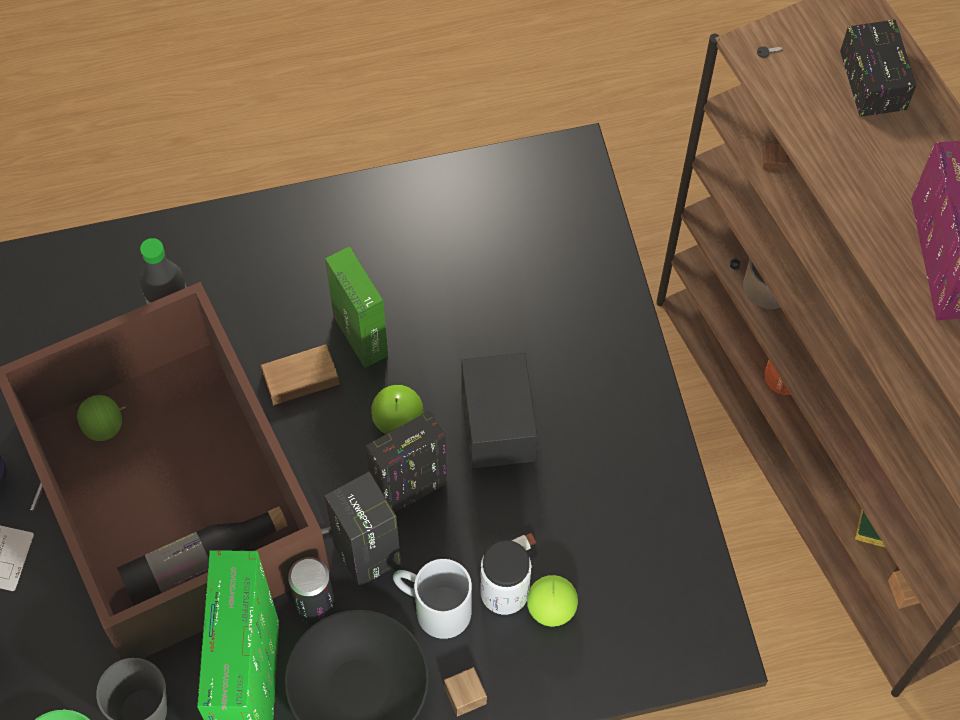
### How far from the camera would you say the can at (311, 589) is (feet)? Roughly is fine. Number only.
8

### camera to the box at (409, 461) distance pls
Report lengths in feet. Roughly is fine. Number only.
8

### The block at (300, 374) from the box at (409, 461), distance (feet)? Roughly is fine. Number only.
1

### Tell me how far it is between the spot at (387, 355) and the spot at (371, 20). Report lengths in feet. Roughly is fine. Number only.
5

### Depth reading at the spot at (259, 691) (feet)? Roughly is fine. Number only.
8

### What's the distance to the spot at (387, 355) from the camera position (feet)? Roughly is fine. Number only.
9

